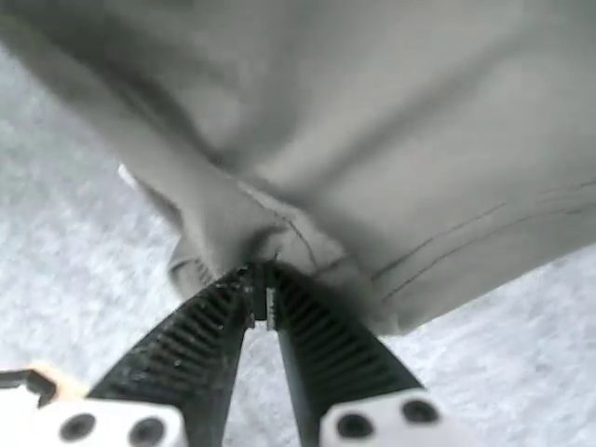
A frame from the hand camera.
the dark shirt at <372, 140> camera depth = 5 inches
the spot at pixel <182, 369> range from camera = 4 inches
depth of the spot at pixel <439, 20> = 4 inches
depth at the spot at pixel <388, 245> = 6 inches
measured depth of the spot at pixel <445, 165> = 5 inches
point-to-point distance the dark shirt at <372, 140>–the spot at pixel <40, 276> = 5 inches
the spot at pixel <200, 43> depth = 5 inches
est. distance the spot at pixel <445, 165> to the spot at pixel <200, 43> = 3 inches
